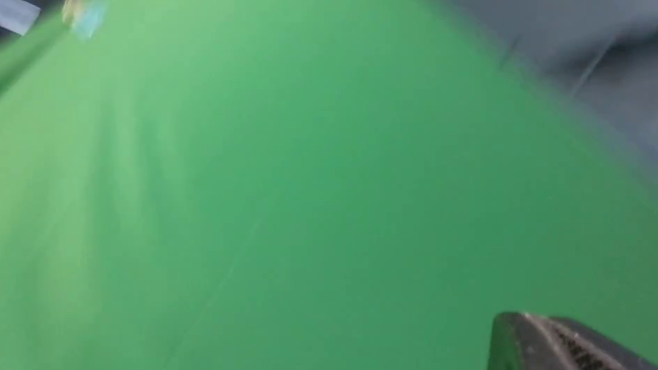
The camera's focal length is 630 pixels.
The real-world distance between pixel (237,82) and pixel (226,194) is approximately 13 cm.
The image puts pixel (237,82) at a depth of 73 cm.
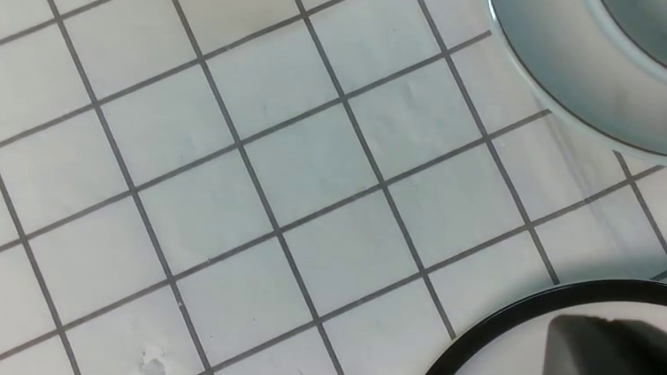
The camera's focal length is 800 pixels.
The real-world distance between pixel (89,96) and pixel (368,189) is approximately 12 cm.
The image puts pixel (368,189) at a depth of 33 cm.
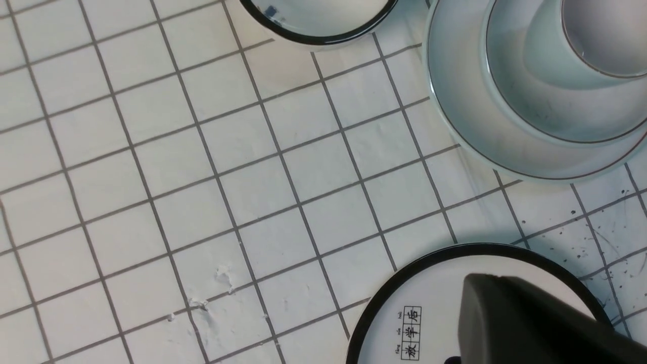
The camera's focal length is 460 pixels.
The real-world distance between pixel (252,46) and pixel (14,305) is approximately 24 cm.
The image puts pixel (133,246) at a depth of 31 cm.
